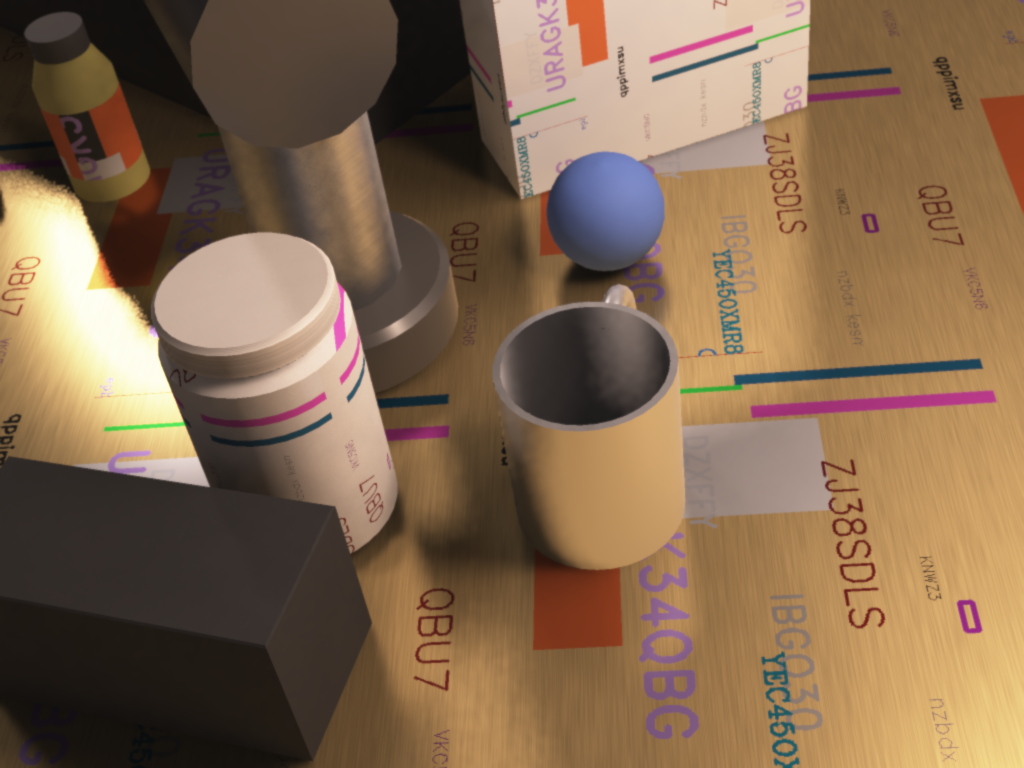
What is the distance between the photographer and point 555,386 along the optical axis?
1.890 feet

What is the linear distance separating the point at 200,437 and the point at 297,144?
12.1 cm

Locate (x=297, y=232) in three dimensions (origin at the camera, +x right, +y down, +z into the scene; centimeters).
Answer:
(-9.2, -6.5, 60.1)

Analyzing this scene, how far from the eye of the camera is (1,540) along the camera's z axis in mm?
509

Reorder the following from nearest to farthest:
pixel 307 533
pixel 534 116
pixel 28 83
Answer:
pixel 307 533
pixel 534 116
pixel 28 83

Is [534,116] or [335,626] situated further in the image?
[534,116]

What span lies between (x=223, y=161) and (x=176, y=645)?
0.386 metres

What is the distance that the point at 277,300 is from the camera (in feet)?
1.661

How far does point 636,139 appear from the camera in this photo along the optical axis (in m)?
0.738

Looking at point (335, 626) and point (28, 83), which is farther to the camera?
point (28, 83)

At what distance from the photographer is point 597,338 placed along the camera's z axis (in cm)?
56.1

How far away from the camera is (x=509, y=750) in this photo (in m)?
0.506

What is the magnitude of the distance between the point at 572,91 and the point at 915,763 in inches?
14.58

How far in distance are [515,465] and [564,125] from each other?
0.240 metres

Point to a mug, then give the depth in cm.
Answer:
(600, 468), 51.7 cm

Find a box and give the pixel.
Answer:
(176, 605)

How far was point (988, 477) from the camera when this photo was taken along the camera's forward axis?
22.38 inches

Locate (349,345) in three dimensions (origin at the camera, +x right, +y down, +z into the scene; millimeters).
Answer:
(-60, -14, 522)

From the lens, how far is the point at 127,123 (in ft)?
2.514
